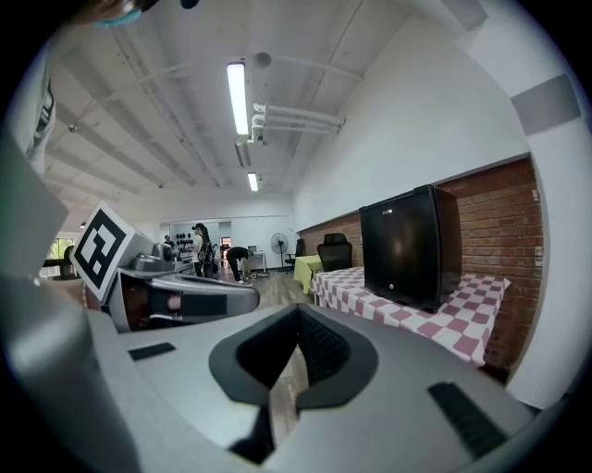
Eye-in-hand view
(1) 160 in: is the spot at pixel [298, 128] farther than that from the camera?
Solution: nope
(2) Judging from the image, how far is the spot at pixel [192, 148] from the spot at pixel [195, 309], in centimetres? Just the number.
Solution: 392.7
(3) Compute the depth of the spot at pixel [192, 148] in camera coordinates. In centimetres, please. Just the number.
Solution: 243.2
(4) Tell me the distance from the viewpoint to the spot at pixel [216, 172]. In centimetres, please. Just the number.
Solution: 394.1
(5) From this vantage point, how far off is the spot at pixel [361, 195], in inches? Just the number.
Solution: 65.8
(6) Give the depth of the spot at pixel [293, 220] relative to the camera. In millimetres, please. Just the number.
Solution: 5614
